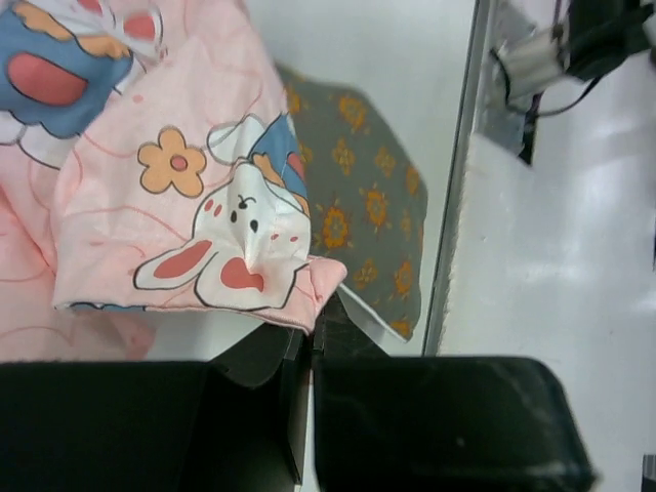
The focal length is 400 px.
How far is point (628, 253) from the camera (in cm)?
65.3
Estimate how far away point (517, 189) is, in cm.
51.0
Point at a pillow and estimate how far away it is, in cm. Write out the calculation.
Position in the image: (367, 194)
Opposite edges: (344, 86), (387, 328)
Size in the image = √((387 - 344)² + (328 - 86)²) = 246 px
Real size ≈ 23.5 cm
Depth = focal length × real size / size in the image = 400 × 23.5 / 246 = 38.2 cm
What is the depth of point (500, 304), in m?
0.481
